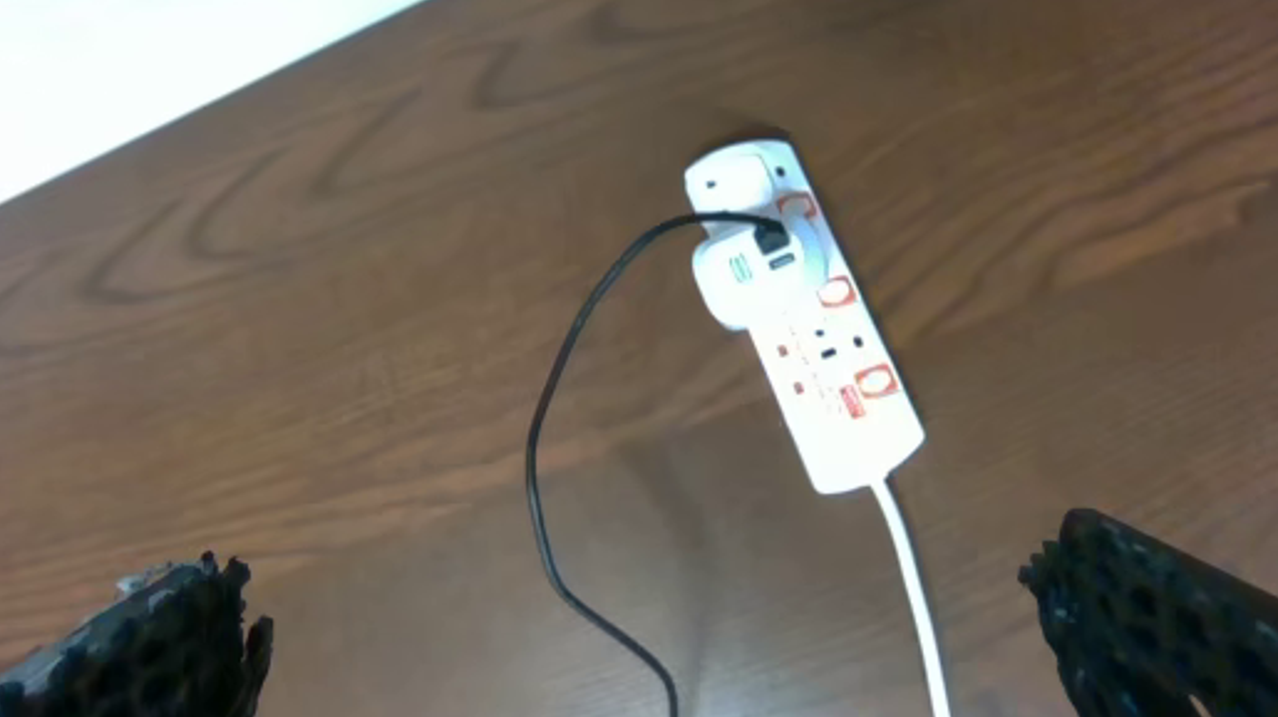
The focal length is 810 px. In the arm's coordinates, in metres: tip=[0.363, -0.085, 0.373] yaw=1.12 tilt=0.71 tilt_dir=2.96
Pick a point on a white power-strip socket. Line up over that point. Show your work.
White power-strip socket: pixel (832, 373)
Where the gripper would land: (766, 536)
Offset right in the image ≈ 0.040 m
Offset up in the image ≈ 0.088 m
Image right, in the arm's axes = (cos(yaw), sin(yaw)) = (cos(1.12), sin(1.12)) = (0.436, 0.900)
Image up, in the arm's axes = (-sin(yaw), cos(yaw)) = (-0.900, 0.436)
Move = offset right × image right + offset up × image up = 0.040 × (0.436, 0.900) + 0.088 × (-0.900, 0.436) = (-0.062, 0.074) m
New position = tip + move = (0.363, -0.085) + (-0.062, 0.074) = (0.301, -0.011) m
Distance to move = √((-0.062)² + 0.074²) = 0.097 m
Lined up to begin with (within 0.02 m)? 0.097 ≥ 0.02, so no
